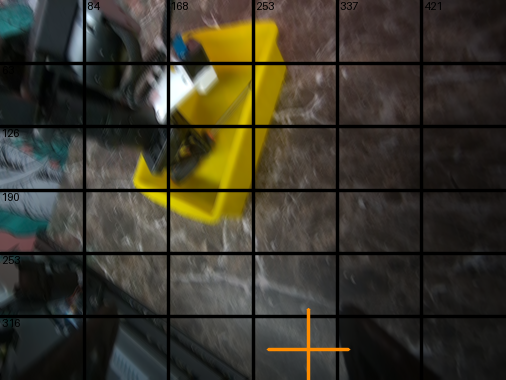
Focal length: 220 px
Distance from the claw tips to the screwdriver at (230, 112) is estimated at 319 millimetres.
